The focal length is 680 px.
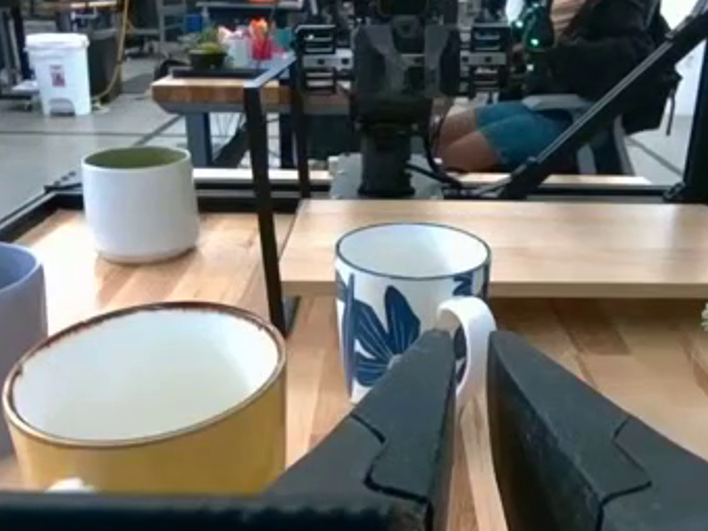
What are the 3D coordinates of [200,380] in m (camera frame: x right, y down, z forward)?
(-0.057, 0.043, 0.264)

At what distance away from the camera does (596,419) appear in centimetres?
7.2

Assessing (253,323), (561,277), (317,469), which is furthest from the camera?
(561,277)

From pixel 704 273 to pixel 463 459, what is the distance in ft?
0.85

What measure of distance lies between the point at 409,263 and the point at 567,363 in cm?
14.8

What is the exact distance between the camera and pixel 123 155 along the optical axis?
66.0 centimetres

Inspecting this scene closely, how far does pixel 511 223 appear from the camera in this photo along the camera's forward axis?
0.60 meters

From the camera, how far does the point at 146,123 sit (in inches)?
196.74

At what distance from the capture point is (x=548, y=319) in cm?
52.3

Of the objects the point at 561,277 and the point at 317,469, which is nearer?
the point at 317,469

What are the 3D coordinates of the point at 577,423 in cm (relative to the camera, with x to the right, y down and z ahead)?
(2.5, 1.7, 7.2)

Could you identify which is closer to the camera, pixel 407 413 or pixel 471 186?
pixel 407 413

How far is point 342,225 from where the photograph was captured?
598 mm

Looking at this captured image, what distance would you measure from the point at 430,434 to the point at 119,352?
0.23m

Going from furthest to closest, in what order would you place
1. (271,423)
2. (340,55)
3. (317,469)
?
(340,55) > (271,423) > (317,469)

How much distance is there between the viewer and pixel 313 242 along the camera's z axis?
1.829 feet

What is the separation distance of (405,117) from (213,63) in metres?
1.47

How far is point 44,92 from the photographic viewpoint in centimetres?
528.4

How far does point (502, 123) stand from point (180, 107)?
1008 millimetres

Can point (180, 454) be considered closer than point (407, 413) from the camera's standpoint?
No

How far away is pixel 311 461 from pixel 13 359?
0.35 meters

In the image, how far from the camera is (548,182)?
817 millimetres

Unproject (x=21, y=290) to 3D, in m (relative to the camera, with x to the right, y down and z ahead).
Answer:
(-0.170, 0.012, 0.362)
